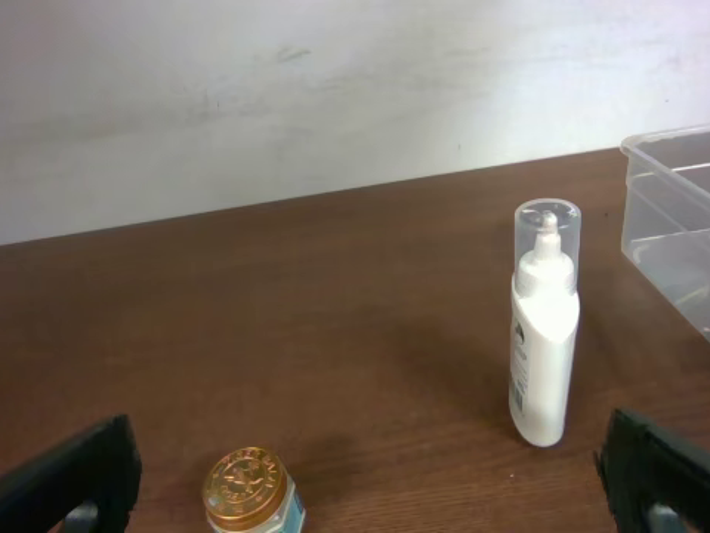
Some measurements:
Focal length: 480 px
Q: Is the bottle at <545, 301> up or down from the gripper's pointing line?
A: down
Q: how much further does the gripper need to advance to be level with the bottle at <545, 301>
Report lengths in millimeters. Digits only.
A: 125
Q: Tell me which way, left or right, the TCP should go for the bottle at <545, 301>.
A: right
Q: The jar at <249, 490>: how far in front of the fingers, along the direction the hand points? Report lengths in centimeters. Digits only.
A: 8.2
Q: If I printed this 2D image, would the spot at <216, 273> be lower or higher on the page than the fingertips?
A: higher
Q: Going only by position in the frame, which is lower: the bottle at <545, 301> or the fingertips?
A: the fingertips
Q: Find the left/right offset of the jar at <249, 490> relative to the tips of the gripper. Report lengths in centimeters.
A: left: 5.7
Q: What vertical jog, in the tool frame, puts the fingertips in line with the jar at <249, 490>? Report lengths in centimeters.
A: down: 11.7
